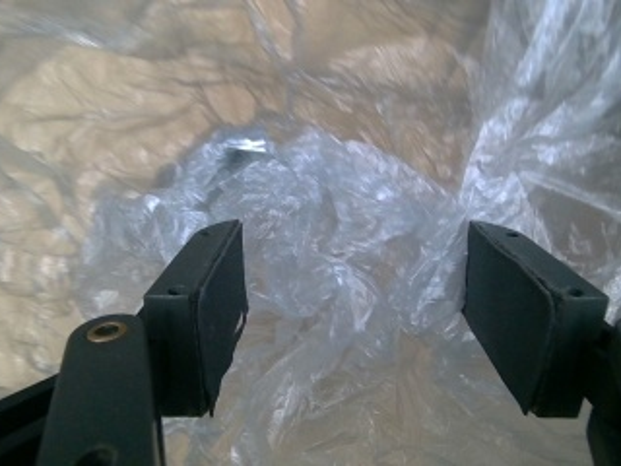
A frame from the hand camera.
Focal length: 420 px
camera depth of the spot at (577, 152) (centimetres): 13.1
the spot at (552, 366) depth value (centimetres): 7.0
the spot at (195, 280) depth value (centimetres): 7.4
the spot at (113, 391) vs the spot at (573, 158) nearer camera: spot at (113, 391)
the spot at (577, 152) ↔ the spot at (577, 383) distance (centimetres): 8.9
